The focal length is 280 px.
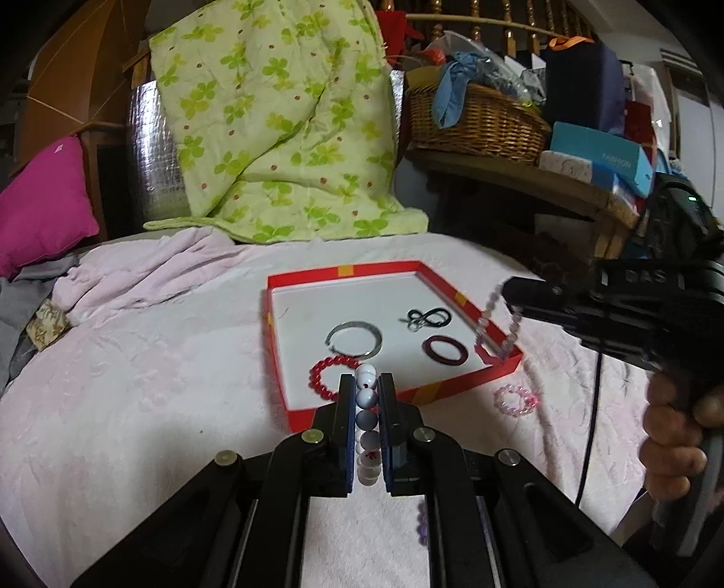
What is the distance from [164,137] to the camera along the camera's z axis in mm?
632

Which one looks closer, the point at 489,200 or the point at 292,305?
the point at 292,305

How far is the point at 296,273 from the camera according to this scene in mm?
428

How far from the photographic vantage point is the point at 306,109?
2.381 ft

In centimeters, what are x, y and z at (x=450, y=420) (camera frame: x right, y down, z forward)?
(8.5, 10.5, 24.1)

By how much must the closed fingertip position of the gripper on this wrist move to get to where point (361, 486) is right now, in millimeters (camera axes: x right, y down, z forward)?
(0, 103, 55)

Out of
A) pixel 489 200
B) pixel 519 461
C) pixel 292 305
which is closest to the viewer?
pixel 519 461

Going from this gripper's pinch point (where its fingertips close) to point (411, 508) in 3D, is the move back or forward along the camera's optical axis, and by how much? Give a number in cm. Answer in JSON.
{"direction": "forward", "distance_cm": 4.0}

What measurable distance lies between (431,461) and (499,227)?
105.6 centimetres

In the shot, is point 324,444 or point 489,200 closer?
point 324,444

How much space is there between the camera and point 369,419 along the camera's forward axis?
11.3cm

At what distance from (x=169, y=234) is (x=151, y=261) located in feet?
0.508

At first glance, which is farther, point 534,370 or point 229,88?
point 229,88

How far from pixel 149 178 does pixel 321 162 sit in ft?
2.097

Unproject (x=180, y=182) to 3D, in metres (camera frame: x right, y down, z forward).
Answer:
(-0.621, -0.439, 0.729)

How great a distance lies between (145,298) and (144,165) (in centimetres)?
65.6

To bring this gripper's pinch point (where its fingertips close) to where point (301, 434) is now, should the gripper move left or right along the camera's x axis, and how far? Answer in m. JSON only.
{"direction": "left", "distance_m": 0.019}

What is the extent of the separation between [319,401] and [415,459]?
188mm

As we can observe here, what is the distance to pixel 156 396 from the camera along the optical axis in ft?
0.765

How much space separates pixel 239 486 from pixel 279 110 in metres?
0.943

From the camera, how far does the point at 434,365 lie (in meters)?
0.300

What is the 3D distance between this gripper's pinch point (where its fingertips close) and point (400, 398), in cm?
11.8

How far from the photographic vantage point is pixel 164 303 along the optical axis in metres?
0.439

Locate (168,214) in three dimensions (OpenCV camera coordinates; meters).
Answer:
(-0.686, -0.341, 0.770)

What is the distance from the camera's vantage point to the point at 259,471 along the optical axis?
70 millimetres

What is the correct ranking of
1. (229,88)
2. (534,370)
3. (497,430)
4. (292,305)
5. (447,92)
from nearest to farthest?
(497,430), (534,370), (292,305), (447,92), (229,88)

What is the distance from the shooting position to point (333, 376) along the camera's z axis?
27.8 cm
